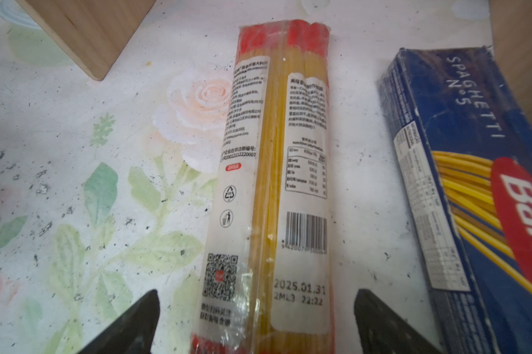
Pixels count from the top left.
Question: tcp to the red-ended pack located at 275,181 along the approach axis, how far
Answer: 5.5 centimetres

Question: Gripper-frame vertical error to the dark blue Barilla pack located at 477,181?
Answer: up 3.9 centimetres

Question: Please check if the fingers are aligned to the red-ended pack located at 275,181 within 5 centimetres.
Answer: yes

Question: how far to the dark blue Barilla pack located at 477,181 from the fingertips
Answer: 13.3 centimetres

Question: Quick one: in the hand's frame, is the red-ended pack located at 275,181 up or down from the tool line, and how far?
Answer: up 3.1 centimetres

